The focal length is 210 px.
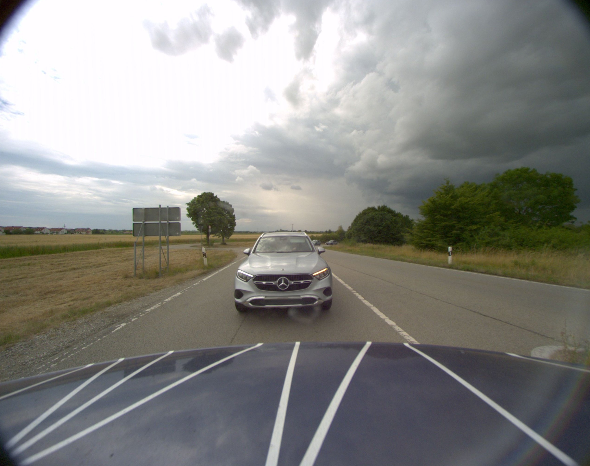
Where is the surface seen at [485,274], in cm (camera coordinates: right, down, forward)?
(802, 177, 870)

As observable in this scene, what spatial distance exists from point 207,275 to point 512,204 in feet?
88.5

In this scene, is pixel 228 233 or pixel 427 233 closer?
pixel 427 233

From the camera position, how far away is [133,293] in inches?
254

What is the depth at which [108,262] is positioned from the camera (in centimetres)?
1423

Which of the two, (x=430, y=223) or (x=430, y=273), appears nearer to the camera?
(x=430, y=273)

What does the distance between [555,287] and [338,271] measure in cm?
716

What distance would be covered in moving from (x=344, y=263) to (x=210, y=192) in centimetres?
2668

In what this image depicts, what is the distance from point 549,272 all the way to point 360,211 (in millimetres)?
40467

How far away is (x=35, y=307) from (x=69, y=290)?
1985 mm

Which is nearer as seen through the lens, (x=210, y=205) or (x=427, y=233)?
(x=427, y=233)

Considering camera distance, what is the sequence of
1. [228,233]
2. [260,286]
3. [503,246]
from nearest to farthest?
[260,286] < [503,246] < [228,233]

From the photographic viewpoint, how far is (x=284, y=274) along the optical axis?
3730mm

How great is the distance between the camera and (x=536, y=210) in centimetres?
1729

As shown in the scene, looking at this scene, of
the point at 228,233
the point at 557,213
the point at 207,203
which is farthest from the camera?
the point at 228,233

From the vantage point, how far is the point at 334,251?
82.2ft

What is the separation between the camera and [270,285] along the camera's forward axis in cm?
349

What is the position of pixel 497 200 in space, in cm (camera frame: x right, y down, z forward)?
(1926, -302, 1982)

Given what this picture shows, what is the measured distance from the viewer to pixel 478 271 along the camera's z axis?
912 cm

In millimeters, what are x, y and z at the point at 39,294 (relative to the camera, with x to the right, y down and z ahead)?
(-8311, 1996, 6950)

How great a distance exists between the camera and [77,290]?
7.35m

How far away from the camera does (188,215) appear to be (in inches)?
1245

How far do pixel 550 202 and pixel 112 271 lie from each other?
31420 millimetres
